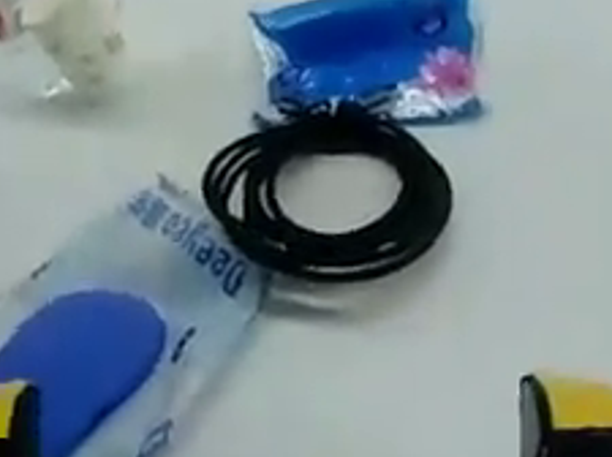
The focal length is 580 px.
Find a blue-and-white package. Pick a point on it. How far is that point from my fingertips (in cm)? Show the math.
Where the fingertips would meet: pixel (322, 383), depth ~ 12.8 cm
Blue-and-white package: pixel (390, 47), depth ~ 31.3 cm
Forward = object depth - fingertip depth = 31.3 - 12.8 = 18.5 cm
Right of the fingertips ~ 5.3 cm
Down from the fingertips ~ -11.1 cm
Straight-line distance = sqrt(forward**2 + right**2 + down**2) = sqrt(18.5**2 + 5.3**2 + (-11.1)**2) = 22.2 cm
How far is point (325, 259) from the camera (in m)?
0.222
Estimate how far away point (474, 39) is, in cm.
30.0
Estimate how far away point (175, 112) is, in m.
0.368
